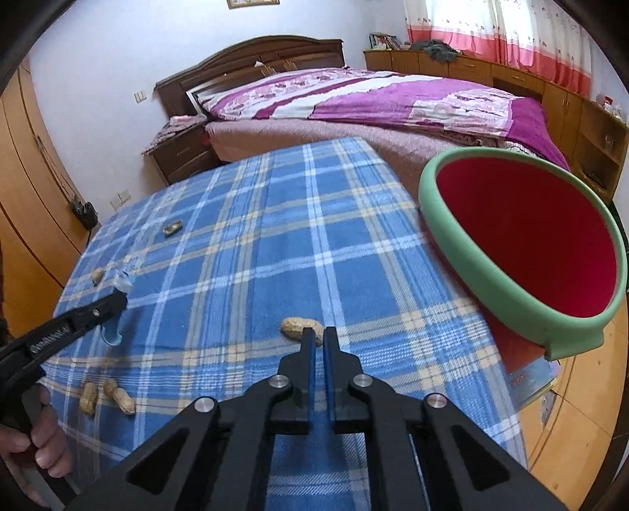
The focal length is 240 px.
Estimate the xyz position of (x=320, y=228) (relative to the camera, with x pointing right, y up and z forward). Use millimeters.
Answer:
(4, 40, 211)

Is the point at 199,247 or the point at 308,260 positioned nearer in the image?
the point at 308,260

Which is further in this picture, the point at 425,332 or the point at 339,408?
the point at 425,332

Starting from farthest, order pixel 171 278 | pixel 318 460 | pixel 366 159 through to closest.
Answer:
1. pixel 366 159
2. pixel 171 278
3. pixel 318 460

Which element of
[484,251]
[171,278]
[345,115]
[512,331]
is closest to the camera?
[512,331]

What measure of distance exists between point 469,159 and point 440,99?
30.28 inches

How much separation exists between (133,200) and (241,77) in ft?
4.461

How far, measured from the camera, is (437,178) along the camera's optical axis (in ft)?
0.639

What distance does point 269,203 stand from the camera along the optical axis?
254 mm

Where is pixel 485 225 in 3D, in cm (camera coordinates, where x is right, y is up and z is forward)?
(24.9, 6.9, 28.5)

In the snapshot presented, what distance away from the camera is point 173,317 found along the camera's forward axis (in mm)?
176

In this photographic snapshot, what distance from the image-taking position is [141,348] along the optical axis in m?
0.160

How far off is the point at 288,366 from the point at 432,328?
0.309ft

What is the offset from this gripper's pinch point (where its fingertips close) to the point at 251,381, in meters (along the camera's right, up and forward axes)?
(-0.040, -0.029, 0.003)

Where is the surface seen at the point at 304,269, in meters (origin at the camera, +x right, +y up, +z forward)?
(-0.008, 0.003, 0.183)

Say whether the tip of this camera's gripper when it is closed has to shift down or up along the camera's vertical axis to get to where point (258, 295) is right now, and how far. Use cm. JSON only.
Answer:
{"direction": "up", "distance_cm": 2.0}

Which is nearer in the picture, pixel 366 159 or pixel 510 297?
pixel 510 297

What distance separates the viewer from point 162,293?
0.197 metres

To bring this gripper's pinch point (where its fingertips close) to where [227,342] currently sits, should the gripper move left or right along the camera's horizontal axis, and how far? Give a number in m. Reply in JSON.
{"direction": "left", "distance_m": 0.061}

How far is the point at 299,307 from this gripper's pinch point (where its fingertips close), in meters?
0.037

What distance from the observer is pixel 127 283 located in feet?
0.549

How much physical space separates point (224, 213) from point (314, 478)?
26.7 cm

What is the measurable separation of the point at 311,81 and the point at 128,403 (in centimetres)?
211.8

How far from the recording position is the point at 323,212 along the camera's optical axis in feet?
0.740

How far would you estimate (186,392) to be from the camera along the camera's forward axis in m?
0.132

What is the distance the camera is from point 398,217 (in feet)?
0.662

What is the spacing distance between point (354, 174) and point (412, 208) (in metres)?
0.092
